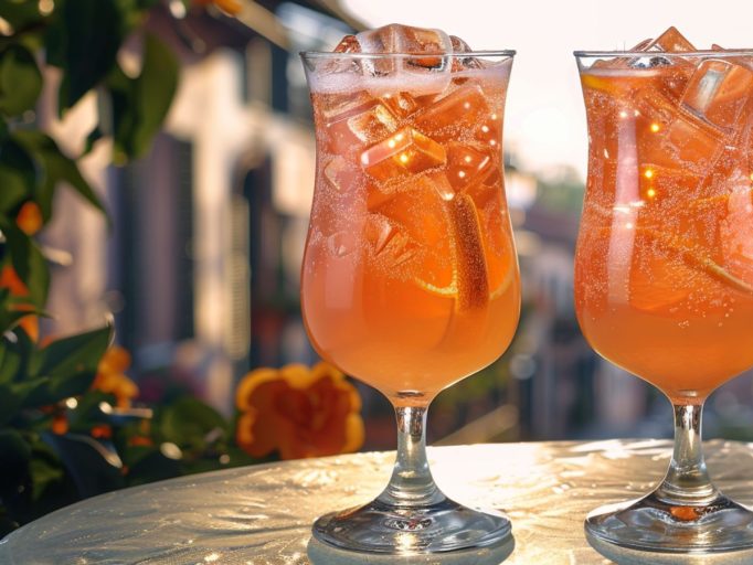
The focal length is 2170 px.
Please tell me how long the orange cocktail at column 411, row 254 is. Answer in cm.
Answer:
Approximately 20.8 cm.
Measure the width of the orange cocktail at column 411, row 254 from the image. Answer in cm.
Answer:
Approximately 8.3 cm.
